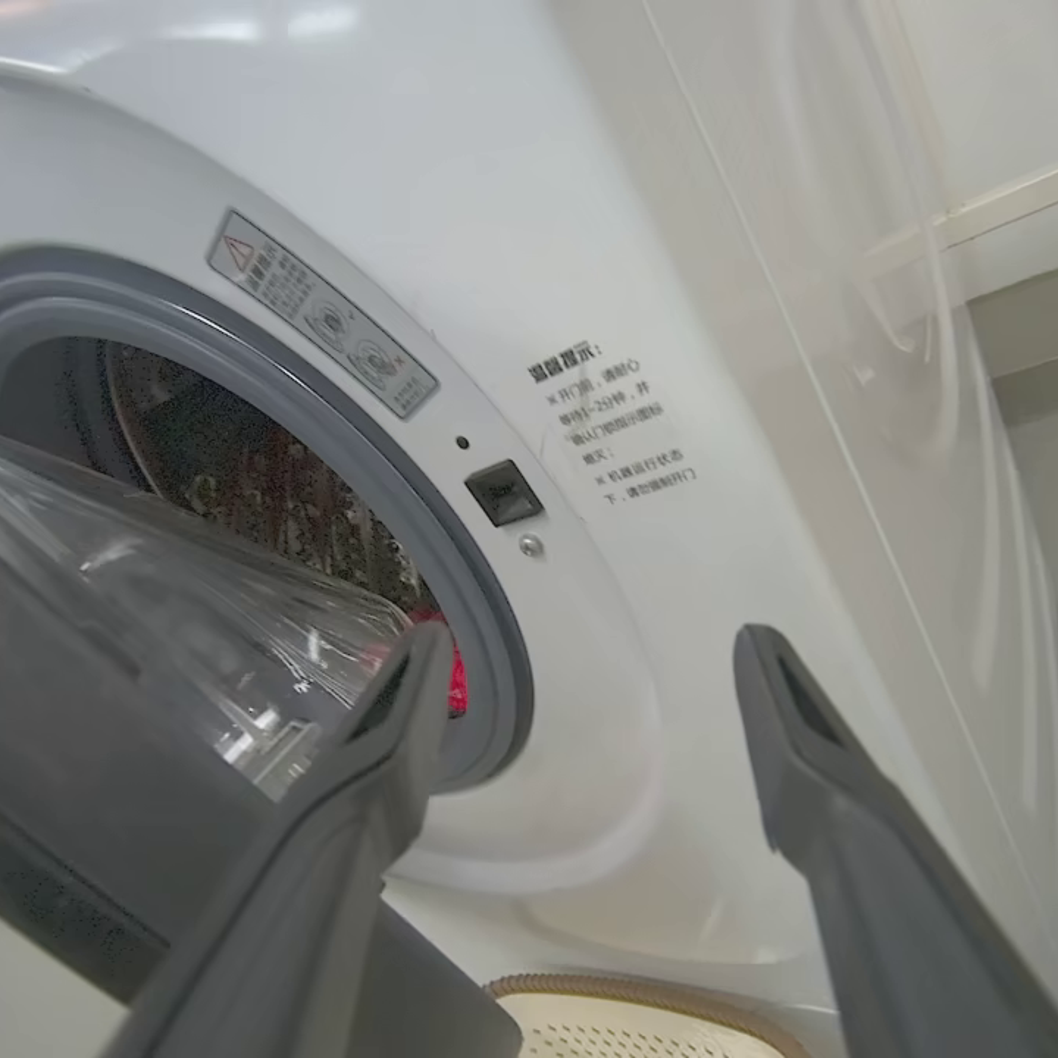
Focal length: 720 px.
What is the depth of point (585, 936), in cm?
45.2
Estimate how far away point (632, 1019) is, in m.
0.468
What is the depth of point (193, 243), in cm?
23.3
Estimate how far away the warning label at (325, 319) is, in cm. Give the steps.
Actual span ~ 8.1 cm
Endpoints: (218, 233), (423, 397)
Span in the image = sqrt((423 - 218)**2 + (397 - 233)**2) = 263 px
Distance = focal length * actual span / span in the image = 720 * 8.1 / 263 = 22.2 cm
